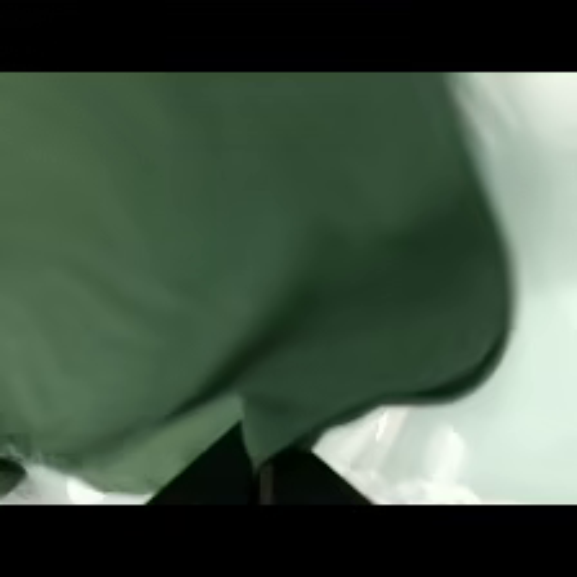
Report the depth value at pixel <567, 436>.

About 191 mm

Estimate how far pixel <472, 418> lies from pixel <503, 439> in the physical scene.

About 12 mm

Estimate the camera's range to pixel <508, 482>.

About 214 mm

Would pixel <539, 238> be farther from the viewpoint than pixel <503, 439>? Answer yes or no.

No

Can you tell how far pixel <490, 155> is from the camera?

About 163 mm

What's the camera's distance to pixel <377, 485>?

About 254 mm

